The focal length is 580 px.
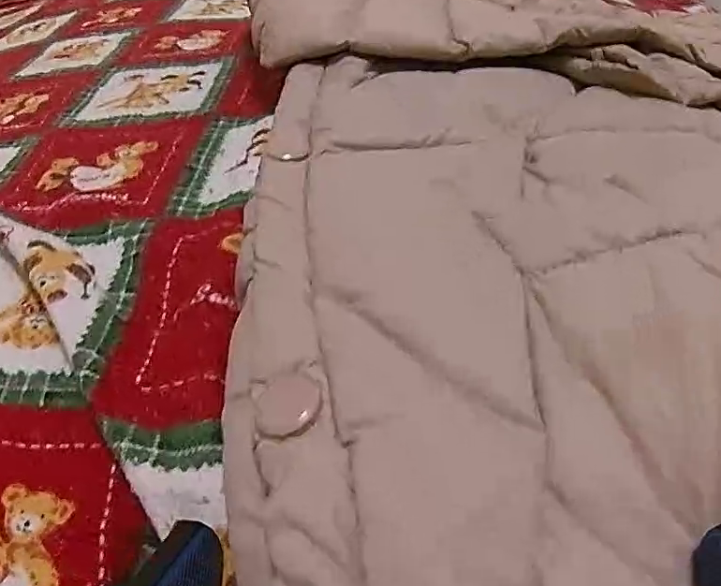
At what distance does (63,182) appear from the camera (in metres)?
0.210

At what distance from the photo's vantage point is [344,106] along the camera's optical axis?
199 millimetres

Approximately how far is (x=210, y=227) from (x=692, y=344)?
0.145 meters

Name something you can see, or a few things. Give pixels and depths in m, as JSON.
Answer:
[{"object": "large beige quilted coat", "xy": [600, 314], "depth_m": 0.116}]

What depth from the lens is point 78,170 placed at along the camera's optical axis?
0.709 feet

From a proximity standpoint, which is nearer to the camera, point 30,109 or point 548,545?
point 548,545

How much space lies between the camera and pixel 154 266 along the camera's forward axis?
0.550 ft

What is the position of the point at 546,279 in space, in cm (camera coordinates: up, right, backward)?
(0.3, 4.1, -12.4)

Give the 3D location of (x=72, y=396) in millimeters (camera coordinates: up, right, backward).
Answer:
(-24, -75, -133)

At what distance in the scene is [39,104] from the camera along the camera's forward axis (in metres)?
0.278

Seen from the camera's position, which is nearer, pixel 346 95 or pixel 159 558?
pixel 159 558

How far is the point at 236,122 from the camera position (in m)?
0.248

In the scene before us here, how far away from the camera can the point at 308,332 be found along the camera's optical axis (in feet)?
0.389

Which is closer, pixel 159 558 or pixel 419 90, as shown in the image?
pixel 159 558

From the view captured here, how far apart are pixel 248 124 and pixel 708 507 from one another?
228 mm

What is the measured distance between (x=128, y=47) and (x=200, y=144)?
0.606 feet

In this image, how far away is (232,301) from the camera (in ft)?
0.508

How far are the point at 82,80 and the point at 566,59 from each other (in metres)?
0.268
